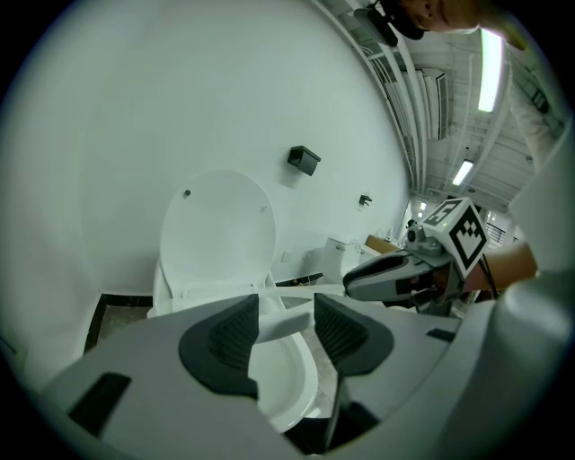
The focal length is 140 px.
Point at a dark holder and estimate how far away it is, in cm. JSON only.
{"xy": [302, 158], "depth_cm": 70.9}
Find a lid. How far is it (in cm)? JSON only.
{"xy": [218, 229], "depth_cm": 39.0}
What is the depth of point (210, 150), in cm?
52.4
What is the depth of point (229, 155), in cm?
58.2
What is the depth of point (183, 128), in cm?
41.6
